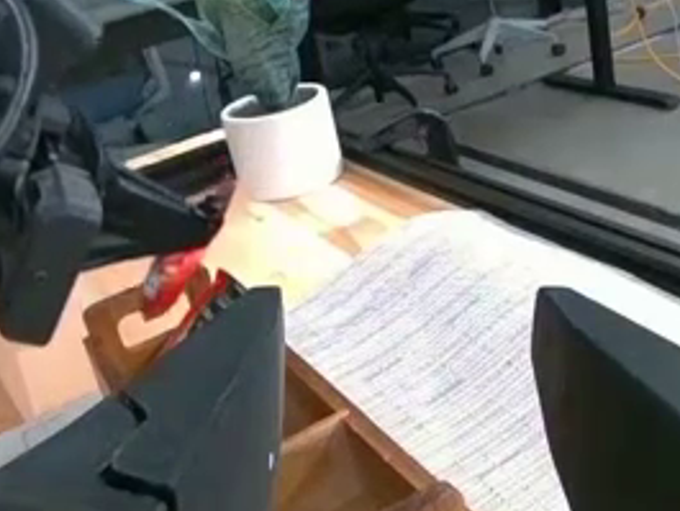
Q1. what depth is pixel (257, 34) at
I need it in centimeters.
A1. 65.8 cm.

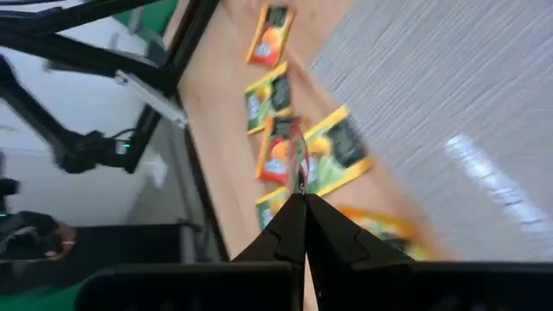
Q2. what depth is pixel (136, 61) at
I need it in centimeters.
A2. 52.5 cm.

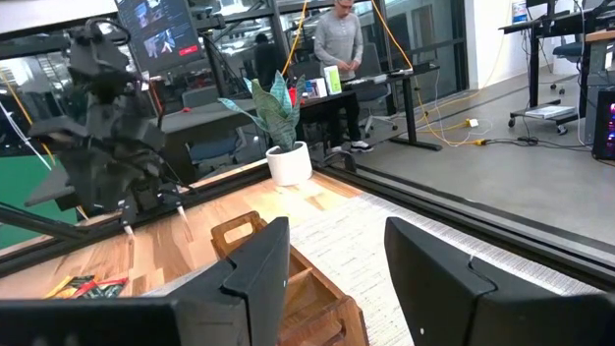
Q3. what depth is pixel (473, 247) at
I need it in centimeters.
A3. 37.4 cm.

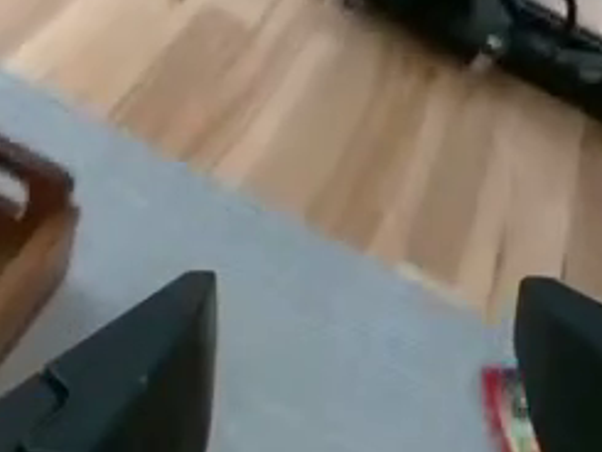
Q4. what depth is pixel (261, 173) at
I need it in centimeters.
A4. 41.5 cm.

